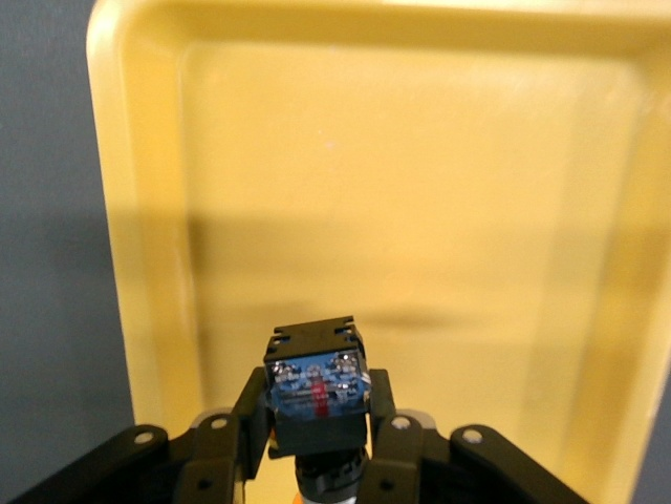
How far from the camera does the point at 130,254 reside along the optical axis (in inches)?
7.01

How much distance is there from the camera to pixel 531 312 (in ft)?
0.719

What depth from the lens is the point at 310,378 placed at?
0.438ft

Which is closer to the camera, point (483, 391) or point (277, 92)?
point (277, 92)

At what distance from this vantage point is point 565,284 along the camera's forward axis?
0.215 metres

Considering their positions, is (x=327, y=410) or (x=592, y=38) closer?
(x=327, y=410)

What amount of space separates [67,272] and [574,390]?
29.0 centimetres

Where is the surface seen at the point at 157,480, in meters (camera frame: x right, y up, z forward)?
(-0.047, -0.059, 0.105)

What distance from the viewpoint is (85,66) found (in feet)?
0.614

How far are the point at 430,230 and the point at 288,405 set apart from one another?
0.375 ft

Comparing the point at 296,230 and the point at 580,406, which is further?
the point at 580,406

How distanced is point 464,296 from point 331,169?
97 mm

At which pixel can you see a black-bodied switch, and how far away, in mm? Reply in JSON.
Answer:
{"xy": [317, 386], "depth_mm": 134}

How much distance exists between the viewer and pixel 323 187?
200 millimetres

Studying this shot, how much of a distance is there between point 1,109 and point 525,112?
0.819 ft

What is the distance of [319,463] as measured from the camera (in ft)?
0.464

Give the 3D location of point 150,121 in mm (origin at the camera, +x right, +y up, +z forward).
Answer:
(-80, 56, 172)

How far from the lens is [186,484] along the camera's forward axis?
0.086 metres
